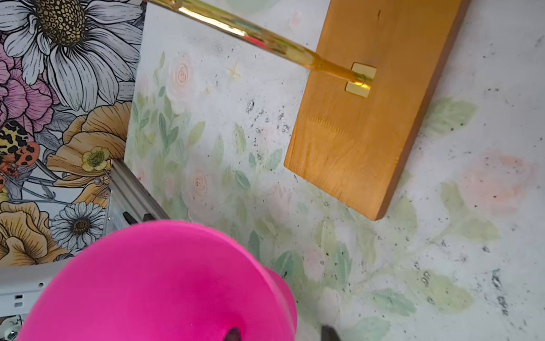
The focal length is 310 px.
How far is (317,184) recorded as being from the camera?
318 millimetres

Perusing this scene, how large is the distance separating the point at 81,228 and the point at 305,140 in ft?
2.30

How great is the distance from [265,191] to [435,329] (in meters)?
0.23

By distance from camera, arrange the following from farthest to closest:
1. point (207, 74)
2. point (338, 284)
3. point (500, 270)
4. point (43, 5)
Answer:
point (43, 5)
point (207, 74)
point (338, 284)
point (500, 270)

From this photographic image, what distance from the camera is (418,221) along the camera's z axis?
269 millimetres

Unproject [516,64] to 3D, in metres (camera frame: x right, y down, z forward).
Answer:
(0.177, -0.071, 0.218)

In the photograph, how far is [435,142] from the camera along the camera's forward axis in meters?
0.26

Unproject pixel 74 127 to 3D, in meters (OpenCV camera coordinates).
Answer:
(-0.426, -0.088, 0.677)

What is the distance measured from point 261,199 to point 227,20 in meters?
0.27

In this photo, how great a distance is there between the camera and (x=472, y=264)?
241 mm

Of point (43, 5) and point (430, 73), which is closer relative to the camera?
point (430, 73)

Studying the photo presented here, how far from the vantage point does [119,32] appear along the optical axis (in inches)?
26.00

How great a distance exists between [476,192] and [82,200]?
0.80 m

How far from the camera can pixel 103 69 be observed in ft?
2.19

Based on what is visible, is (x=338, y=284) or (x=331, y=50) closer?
(x=331, y=50)

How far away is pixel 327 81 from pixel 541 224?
0.20 m

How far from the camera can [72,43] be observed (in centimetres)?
61.4

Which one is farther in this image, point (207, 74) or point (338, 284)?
point (207, 74)

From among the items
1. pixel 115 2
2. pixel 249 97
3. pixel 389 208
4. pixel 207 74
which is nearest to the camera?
pixel 389 208

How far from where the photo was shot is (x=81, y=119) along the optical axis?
0.68m

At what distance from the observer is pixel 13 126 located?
0.61 metres

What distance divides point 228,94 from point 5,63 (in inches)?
17.11

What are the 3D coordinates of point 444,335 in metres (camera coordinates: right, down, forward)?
(0.145, 0.129, 0.257)
